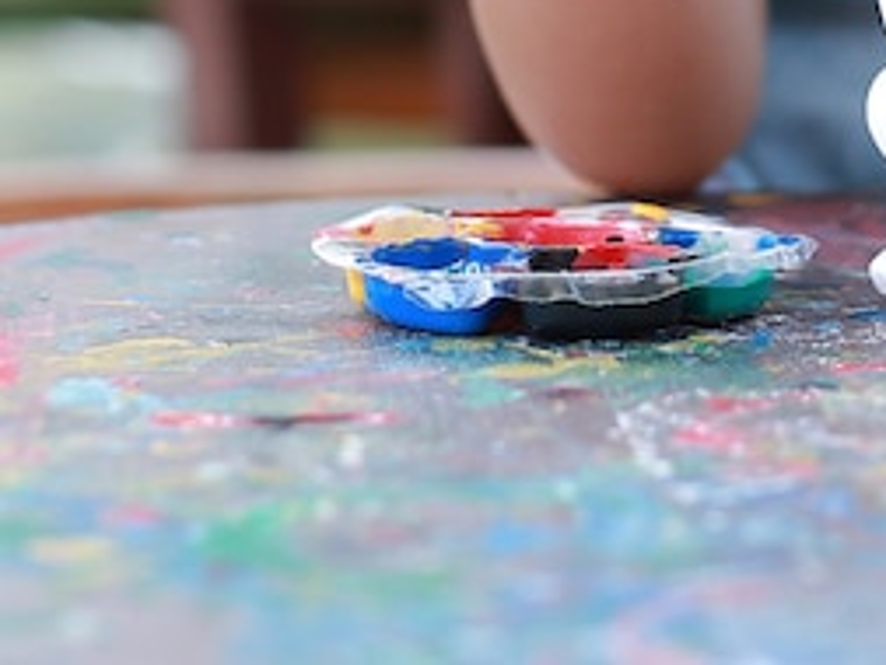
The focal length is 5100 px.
Operator: Compute the depth of the paint palette tray at (558, 267) in camera coordinates. Answer in cm.
Robot: ~99.5 cm
Operator: In this image, is the spot at pixel (243, 330) over 200 cm away from the camera?
Robot: no
Operator: What's the depth of the spot at pixel (173, 383) in this frame? Answer in cm.
Robot: ~94.0 cm
Operator: Distance, the paint palette tray at (558, 267) to the spot at pixel (821, 365)? Answer in cm.
Robot: ~6.8 cm
Operator: How far away does the spot at pixel (821, 365) sit from the point where this was shot? Answer in cm.
Robot: ~95.5 cm
Operator: Is the spot at pixel (117, 435) more than 47 cm from where the picture was taken?
Robot: yes
